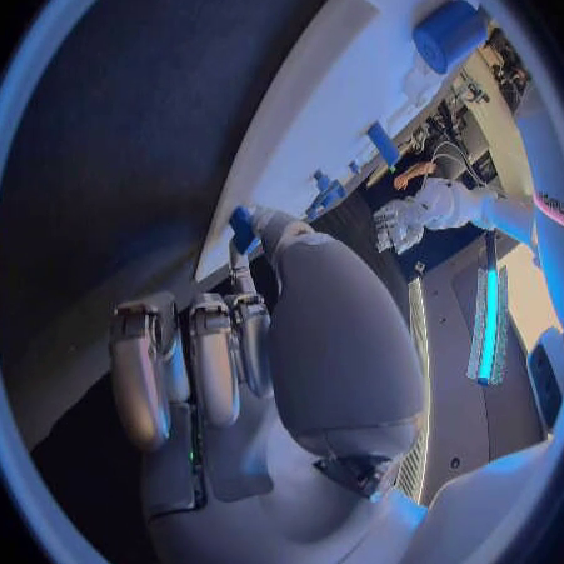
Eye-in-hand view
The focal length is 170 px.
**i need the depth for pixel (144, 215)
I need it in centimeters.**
Roughly 6.9cm.

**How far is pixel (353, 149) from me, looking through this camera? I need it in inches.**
Roughly 6.4in.

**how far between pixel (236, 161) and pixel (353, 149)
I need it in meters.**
Roughly 0.148m.

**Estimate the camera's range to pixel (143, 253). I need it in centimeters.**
Roughly 8.8cm.

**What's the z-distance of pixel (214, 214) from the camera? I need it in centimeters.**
Roughly 11.5cm.

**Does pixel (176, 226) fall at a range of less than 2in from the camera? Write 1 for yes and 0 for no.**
0

